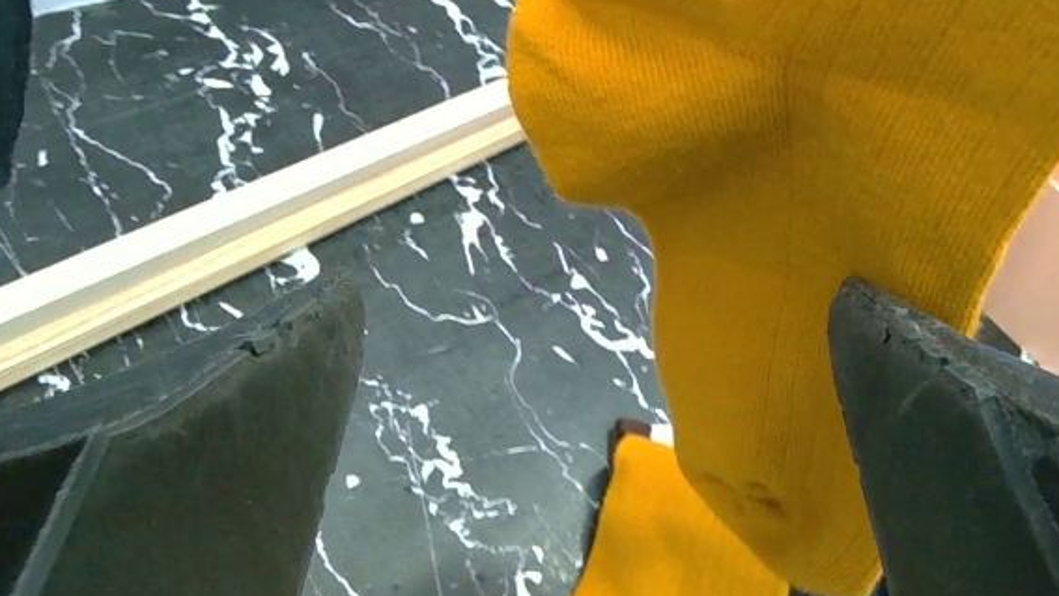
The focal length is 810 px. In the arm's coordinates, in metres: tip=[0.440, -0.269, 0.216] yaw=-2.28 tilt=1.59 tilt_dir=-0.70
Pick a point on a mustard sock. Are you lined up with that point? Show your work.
Mustard sock: at (845, 8)
Going straight down, the gripper lands at: (461, 584)
Gap right in the image: about 0.018 m
Gap up in the image: about 0.005 m
Image right, in the arm's axes = (cos(yaw), sin(yaw)) = (cos(-2.28), sin(-2.28)) = (-0.651, -0.759)
Image up, in the arm's axes = (-sin(yaw), cos(yaw)) = (0.759, -0.651)
Move = gap right * image right + gap up * image up = 0.018 * (-0.651, -0.759) + 0.005 * (0.759, -0.651) = (-0.008, -0.017) m
New position = tip + move = (0.440, -0.269) + (-0.008, -0.017) = (0.432, -0.286) m
Length of the move = sqrt((-0.008)^2 + (-0.017)^2) = 0.019 m
Lined up (within 0.02 m)? 0.019 < 0.02, so yes
